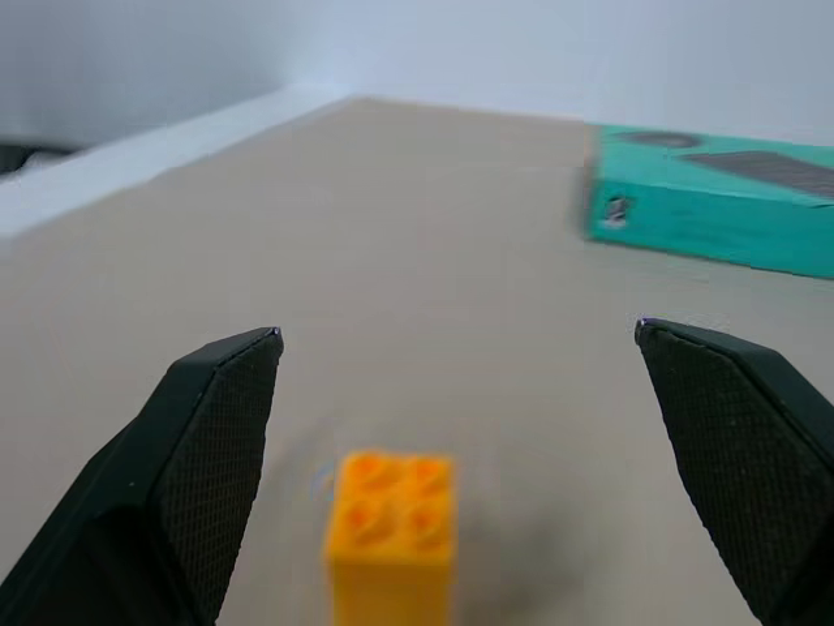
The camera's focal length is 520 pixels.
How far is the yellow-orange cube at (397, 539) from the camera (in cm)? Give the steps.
True size ~ 2.8 cm
Endpoints: (326, 539), (454, 539)
Size in pixels = 454 - 326 = 128 px
Distance = focal length * true size / size in pixels = 520 * 2.8 / 128 = 11.4 cm
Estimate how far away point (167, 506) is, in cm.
5.8
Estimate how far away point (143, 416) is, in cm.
6.6
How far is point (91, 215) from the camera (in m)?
0.354
